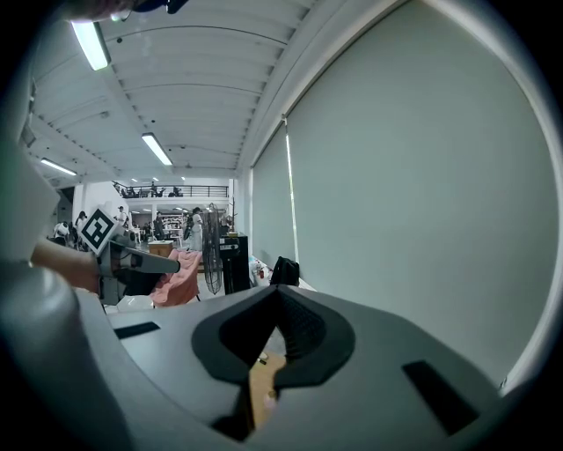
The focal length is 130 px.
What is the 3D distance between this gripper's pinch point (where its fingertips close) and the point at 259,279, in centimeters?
214.7

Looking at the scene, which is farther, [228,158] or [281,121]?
[228,158]

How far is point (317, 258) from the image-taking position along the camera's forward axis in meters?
1.12

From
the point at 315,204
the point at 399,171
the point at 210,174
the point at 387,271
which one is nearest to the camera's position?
the point at 399,171

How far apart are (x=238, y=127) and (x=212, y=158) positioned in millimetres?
1539

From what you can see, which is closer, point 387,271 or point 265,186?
point 387,271

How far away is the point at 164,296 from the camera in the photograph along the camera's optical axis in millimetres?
1135

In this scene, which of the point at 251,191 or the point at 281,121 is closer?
the point at 281,121

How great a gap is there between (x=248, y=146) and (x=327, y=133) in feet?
6.66

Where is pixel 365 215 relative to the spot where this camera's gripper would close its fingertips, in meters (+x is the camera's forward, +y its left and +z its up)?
(0.569, -0.491, 0.097)

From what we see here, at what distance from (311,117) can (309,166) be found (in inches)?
18.01

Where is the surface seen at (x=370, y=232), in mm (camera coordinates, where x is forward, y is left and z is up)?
(650, -501, -49)

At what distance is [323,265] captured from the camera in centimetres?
104.7

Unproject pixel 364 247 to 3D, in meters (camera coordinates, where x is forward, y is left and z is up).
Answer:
(0.690, -0.492, -0.138)

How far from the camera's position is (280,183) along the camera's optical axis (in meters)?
1.67

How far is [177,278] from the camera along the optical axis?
5.089 feet

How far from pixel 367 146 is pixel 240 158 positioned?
3.29 metres

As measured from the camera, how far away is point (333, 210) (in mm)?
911

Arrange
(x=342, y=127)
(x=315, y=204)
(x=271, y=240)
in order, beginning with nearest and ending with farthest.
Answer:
(x=342, y=127) < (x=315, y=204) < (x=271, y=240)

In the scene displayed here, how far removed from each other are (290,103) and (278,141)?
537mm

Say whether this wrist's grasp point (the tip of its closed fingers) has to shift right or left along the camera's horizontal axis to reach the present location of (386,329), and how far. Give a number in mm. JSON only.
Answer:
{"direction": "right", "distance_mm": 60}

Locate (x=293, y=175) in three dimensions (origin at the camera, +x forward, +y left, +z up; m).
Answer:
(1.392, -0.150, 0.513)

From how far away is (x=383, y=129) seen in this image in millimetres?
495

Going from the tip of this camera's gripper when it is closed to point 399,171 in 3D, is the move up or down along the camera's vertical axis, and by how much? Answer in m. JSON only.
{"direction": "up", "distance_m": 0.292}

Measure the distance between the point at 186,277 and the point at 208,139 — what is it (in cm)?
260.3

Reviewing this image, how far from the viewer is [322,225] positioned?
103.3cm

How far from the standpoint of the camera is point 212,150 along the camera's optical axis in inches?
108.67
